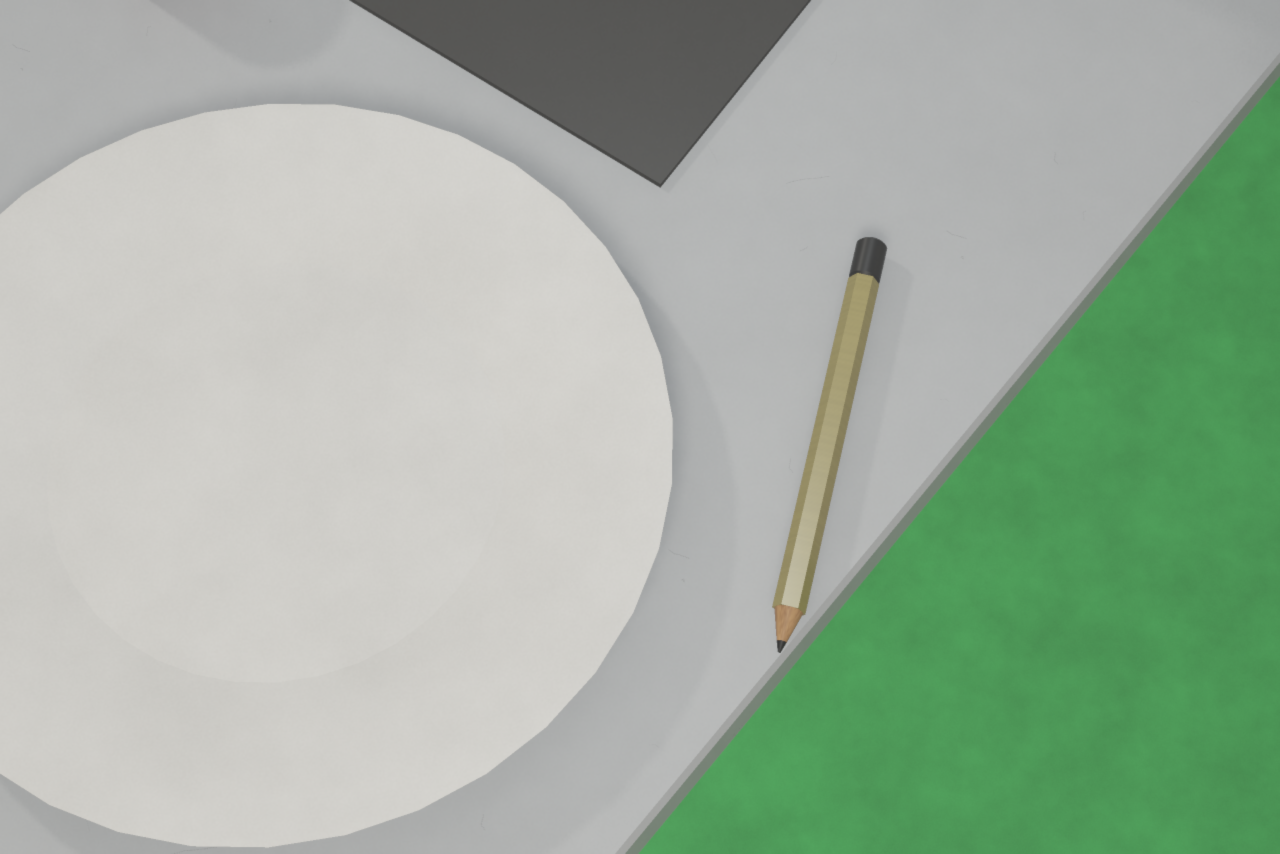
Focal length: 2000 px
Tell me how far into the scene point (1186, 81) sits, measured from the camera. (Unit: m) Digits only.

0.711

Between the pencil @ (827, 438) and point (1186, 81), what's the distance in m? Digits only.

0.197

Range to the pencil @ (827, 438) in m? Digits only.

0.642

Distance from camera to the plate @ (308, 472): does it exceed 0.5 meters?

yes

Does point (144, 727) or point (642, 18) sit farther from the camera?

point (642, 18)

depth of point (303, 679)
(Unit: m) Digits only.

0.614

